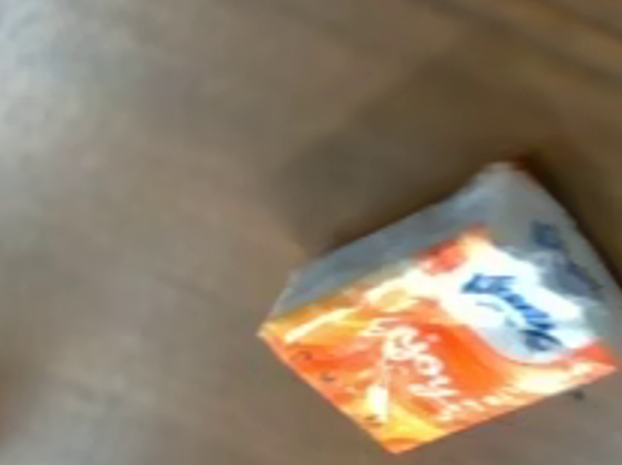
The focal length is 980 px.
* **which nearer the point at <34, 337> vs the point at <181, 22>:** the point at <181, 22>
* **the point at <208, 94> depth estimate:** 24.4 cm
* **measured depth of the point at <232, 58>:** 23.5 cm
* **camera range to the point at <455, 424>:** 23.5 cm
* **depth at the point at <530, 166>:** 21.8 cm
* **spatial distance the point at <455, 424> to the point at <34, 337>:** 16.2 cm
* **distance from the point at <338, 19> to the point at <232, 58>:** 3.1 cm
